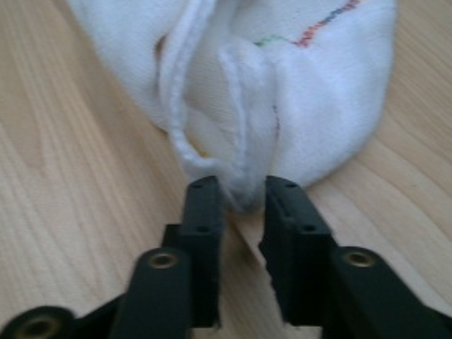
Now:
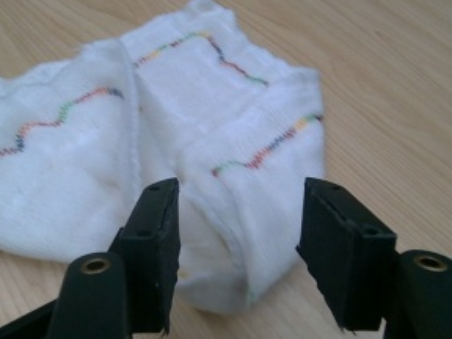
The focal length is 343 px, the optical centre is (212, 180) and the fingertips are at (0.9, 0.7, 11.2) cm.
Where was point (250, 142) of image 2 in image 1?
[299, 15]
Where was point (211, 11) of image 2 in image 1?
out of view
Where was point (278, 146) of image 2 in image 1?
[335, 19]
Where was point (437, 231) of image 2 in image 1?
out of view
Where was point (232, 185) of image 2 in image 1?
[276, 60]
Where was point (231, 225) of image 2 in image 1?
[258, 110]
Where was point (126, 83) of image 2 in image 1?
out of view
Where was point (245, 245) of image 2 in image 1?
[270, 138]
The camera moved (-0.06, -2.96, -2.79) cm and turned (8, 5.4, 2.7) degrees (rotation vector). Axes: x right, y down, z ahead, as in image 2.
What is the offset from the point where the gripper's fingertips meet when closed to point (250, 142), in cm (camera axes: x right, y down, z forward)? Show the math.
Same point in image 1: (299, 15)
Lens distortion: small
With the camera's turn undone = (299, 15) rotated by (-8, -5.4, -2.7) degrees = (255, 70)
Shift in y = 70 − 142 = -72 px
Pixels from centre = 70 − 180 = -110 px
Depth = (focal length × move down − pixels from centre × move ahead) / shift = (343 × (-2.96) − (-110) × (-2.79)) / (-72) = (-1015.28 − 306.9) / (-72) = -1322.18 / (-72) = 18.4 cm
Right of the camera = (x − centre x) × depth / focal length = (250 − 212) × 18.4 / 343 = 2.0 cm
Down from the camera = (y − centre y) × depth / focal length = (142 − 180) × 18.4 / 343 = -2.0 cm
From the fingertips = (right, down, depth) − fingertips = (2.0, -2.0, 18.4) − (0.9, 0.7, 11.2) = (1.1, -2.7, 7.2) cm
Between the fingers? no
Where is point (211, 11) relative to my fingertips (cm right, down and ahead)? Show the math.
Same point in image 1: out of view, so can't triangulate
Estimated depth ≈ 25.5 cm
Right of the camera = (x − centre x) × depth / focal length = (211 − 212) × 25.5 / 343 = -0.1 cm
Down from the camera = (y − centre y) × depth / focal length = (11 − 180) × 25.5 / 343 = -12.6 cm
From the fingertips = (right, down, depth) − fingertips = (-0.1, -12.6, 25.5) − (0.9, 0.7, 11.2) = (-1.0, -13.3, 14.3) cm
Between the fingers? no
